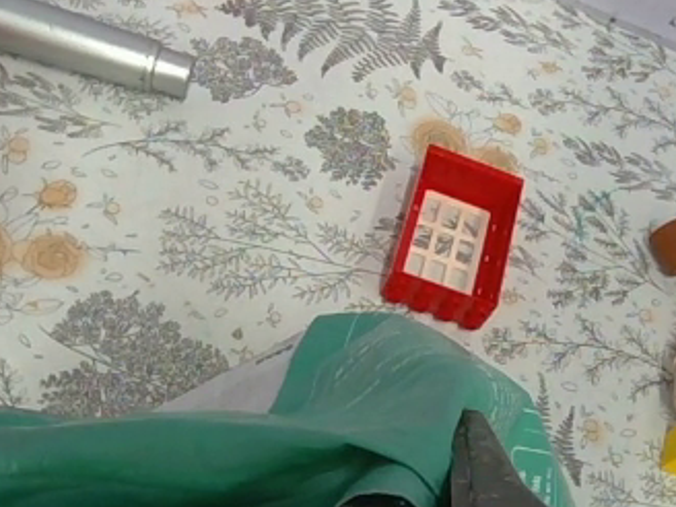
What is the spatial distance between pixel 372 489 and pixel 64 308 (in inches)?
16.16

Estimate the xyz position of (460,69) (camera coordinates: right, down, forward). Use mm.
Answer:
(88, -130, 637)

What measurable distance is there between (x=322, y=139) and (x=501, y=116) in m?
0.133

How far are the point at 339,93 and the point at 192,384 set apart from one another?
225 mm

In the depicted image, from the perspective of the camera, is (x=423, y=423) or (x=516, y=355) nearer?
(x=423, y=423)

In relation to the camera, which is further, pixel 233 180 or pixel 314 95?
pixel 314 95

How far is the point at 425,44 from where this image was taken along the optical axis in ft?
2.105

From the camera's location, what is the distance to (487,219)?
568 millimetres

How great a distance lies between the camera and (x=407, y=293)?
0.518 metres

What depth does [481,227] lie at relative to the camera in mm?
566

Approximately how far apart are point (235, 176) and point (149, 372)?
13.6cm

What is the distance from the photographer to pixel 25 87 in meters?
0.554

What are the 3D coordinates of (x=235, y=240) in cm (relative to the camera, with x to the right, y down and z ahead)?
(-5.7, -0.7, 53.0)

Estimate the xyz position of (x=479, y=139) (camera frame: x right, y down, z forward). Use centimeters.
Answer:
(9.7, -7.7, 60.8)

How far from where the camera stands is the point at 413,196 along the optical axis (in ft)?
1.874

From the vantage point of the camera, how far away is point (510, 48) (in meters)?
0.658

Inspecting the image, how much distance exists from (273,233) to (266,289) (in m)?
0.037

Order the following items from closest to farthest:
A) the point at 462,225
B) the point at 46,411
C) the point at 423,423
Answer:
1. the point at 423,423
2. the point at 46,411
3. the point at 462,225

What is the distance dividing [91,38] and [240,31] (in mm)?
104

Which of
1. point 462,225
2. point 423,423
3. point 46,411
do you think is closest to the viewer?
point 423,423

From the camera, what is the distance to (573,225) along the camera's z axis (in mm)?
587

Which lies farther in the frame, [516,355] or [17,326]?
[516,355]

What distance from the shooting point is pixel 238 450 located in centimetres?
14.4
